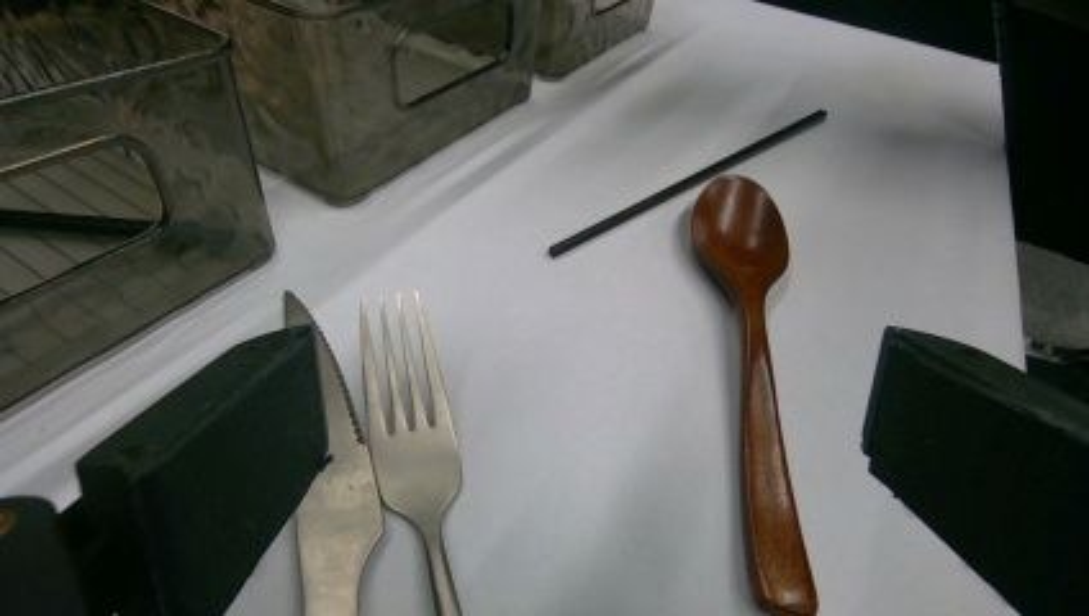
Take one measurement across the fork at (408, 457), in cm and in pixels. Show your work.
Physical span ≈ 2.2 cm
Endpoints: (376, 464), (454, 449)
Span in pixels = √((454 − 376)² + (464 − 449)²) = 79 px
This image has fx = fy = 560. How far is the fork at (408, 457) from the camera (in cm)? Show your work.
Distance from the camera = focal length × physical span ÷ span in pixels = 560 × 2.2 ÷ 79 = 15.6 cm
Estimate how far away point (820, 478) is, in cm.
17.1
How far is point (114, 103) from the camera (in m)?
0.140
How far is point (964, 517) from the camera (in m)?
0.069
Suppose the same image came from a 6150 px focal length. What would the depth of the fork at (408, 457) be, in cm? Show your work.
Distance from the camera = focal length × physical span ÷ span in pixels = 6150 × 2.2 ÷ 79 = 171.3 cm
